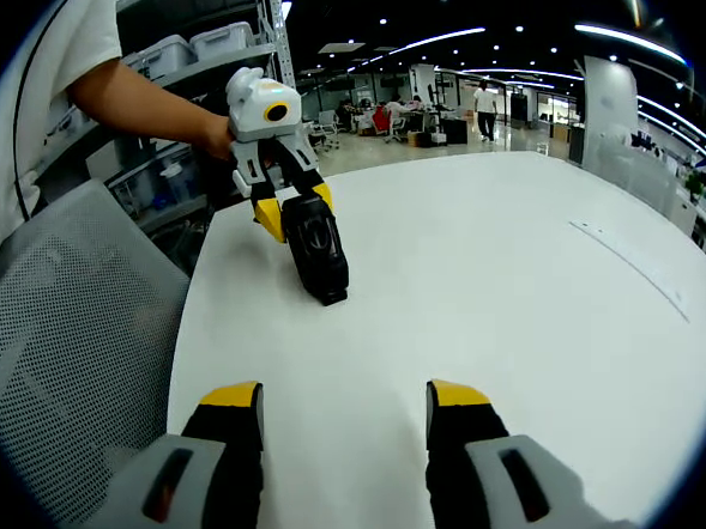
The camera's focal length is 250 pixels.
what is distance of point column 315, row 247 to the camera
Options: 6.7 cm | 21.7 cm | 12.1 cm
21.7 cm
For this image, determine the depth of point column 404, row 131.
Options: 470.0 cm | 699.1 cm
470.0 cm
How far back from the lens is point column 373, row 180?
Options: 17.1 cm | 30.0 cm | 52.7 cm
52.7 cm
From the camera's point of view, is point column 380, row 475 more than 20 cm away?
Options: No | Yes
No
